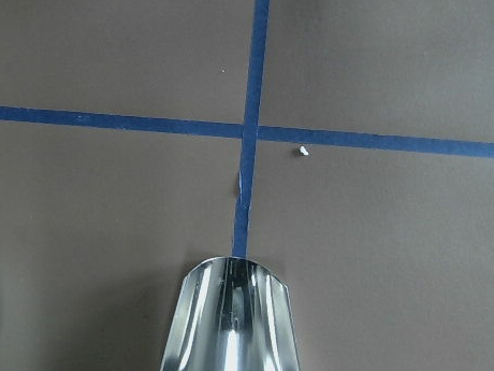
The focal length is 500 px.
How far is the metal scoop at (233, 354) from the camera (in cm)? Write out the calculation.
Physical size ≈ 9.1 cm
Edge pixels: (164, 354), (296, 354)
Size in pixels = 296 − 164 = 132 px
Depth = focal length × physical size ÷ size in pixels = 500 × 9.1 ÷ 132 = 34.5 cm
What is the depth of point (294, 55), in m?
0.353
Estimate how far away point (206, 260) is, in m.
0.354
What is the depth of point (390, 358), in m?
0.349
